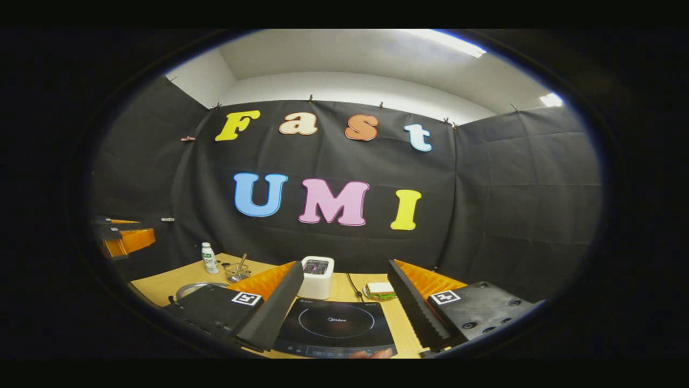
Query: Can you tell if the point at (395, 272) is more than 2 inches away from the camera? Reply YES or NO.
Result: YES.
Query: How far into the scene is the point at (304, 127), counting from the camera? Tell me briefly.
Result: The camera is 33.7 inches from the point at (304, 127).
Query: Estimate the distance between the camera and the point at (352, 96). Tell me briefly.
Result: 35.9 inches or so.
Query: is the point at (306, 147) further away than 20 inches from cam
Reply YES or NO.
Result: YES.
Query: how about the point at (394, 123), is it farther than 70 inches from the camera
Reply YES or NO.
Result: NO.
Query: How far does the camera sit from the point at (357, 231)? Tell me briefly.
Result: That's 34.5 inches.
